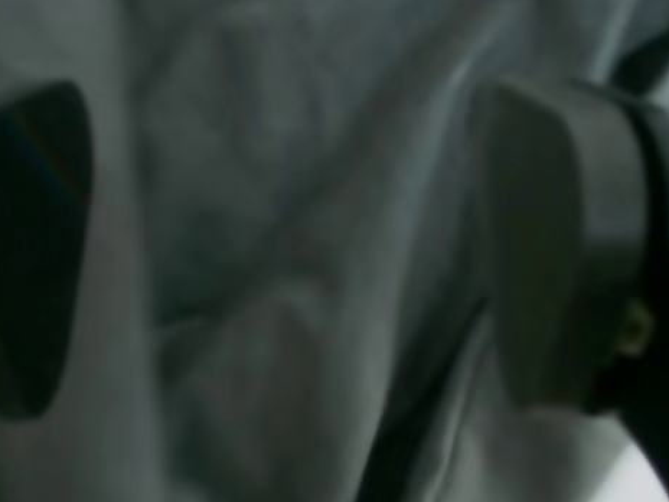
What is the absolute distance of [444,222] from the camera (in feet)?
0.72

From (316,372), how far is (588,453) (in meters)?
0.08

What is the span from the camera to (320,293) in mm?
220

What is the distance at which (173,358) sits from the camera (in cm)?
23.4

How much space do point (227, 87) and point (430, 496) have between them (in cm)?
12.8

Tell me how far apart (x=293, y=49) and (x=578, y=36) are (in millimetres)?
79

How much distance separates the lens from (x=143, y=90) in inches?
9.28

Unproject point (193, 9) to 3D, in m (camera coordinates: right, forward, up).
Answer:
(-0.043, 0.233, 0.074)

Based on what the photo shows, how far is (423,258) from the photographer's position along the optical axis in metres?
0.22

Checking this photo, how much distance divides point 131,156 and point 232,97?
0.120 ft

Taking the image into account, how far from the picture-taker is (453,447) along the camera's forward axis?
0.717 ft

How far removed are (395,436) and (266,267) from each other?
59 mm

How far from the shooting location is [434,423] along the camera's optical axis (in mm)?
220

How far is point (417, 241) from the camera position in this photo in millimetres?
221

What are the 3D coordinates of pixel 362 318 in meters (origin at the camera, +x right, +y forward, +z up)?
(0.007, 0.218, -0.018)

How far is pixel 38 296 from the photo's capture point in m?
0.10

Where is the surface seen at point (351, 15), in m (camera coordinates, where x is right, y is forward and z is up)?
(0.005, 0.221, 0.068)
